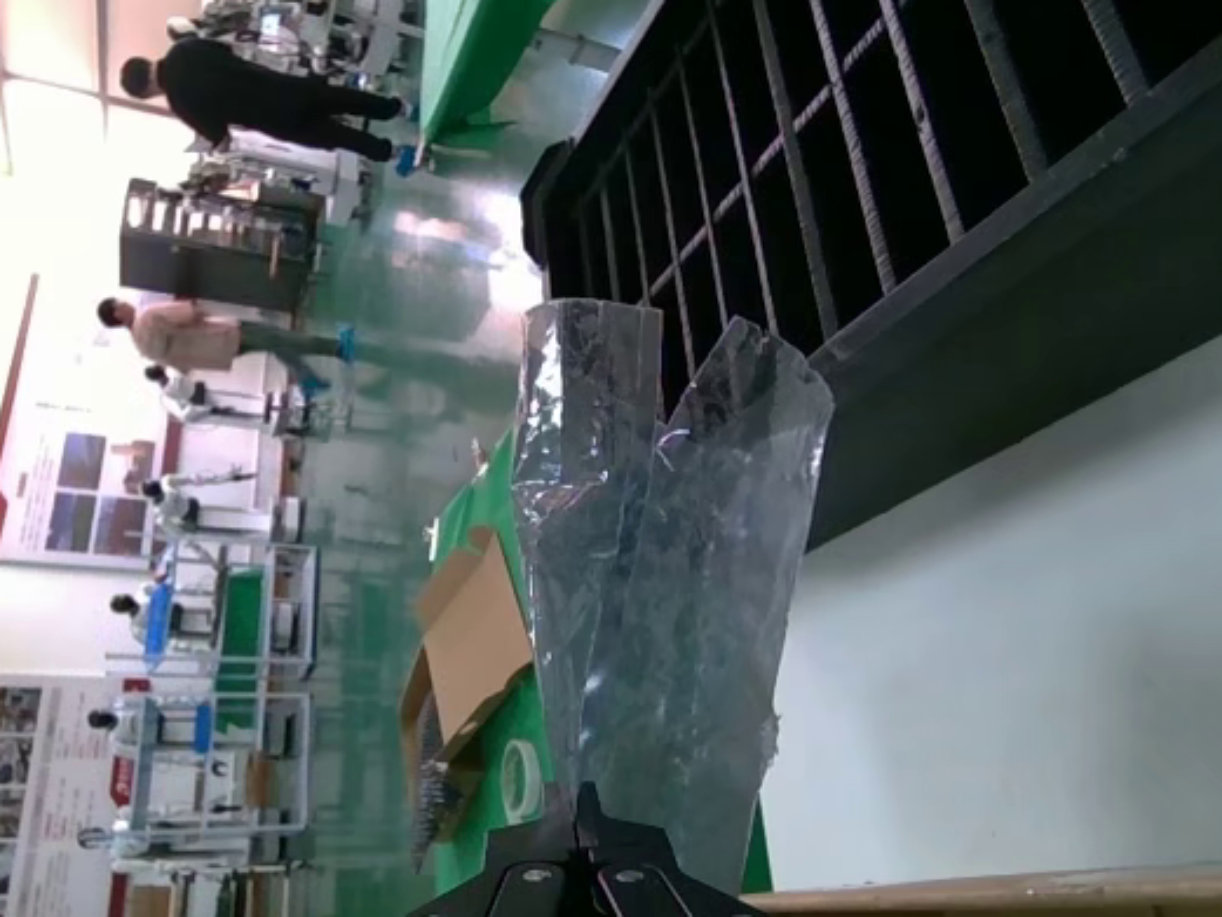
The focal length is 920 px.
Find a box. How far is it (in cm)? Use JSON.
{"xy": [477, 646], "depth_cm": 120.0}
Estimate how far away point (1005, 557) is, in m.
0.48
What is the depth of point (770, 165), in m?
0.50
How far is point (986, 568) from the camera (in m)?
0.49
